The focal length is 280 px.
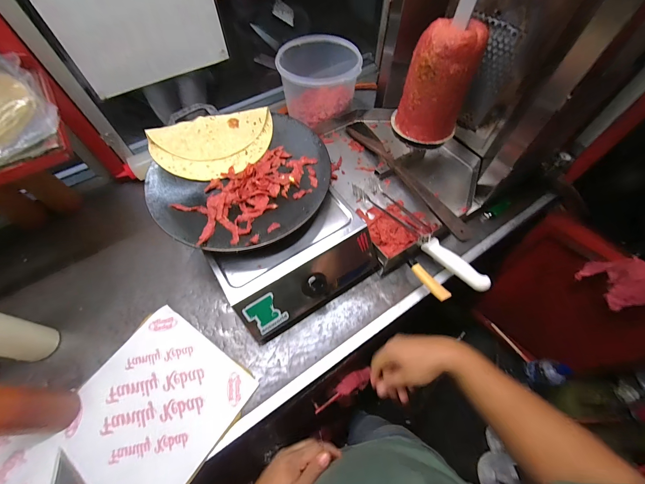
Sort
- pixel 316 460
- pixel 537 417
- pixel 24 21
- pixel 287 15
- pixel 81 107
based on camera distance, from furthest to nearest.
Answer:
pixel 287 15, pixel 81 107, pixel 24 21, pixel 316 460, pixel 537 417

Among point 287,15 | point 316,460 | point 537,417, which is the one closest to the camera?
point 537,417

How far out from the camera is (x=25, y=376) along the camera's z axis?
498 millimetres

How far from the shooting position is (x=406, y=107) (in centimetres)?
55.7

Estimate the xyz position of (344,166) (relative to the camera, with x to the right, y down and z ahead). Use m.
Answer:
(0.057, -0.191, 0.705)

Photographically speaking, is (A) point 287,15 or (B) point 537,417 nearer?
(B) point 537,417

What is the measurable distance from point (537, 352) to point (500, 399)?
934mm

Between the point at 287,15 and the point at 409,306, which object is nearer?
the point at 409,306

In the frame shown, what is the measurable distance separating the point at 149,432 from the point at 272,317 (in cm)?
26.8

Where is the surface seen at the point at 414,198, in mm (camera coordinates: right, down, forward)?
(213, -100, 640)

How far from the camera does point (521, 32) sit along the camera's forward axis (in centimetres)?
47.6

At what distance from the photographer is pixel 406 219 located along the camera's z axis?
60.1 cm

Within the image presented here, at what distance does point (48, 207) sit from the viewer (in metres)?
0.68

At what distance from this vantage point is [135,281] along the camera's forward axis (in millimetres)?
596

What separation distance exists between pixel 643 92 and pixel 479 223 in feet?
1.13

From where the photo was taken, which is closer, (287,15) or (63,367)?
(63,367)

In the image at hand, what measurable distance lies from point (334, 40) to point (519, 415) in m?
0.86

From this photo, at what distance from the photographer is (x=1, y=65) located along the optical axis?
0.45m

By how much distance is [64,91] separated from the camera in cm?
56.3

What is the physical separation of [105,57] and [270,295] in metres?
0.61

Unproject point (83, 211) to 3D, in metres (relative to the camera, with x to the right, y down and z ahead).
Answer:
(-0.628, -0.079, 0.732)

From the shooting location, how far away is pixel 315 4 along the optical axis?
1321 mm

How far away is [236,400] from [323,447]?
0.527 feet
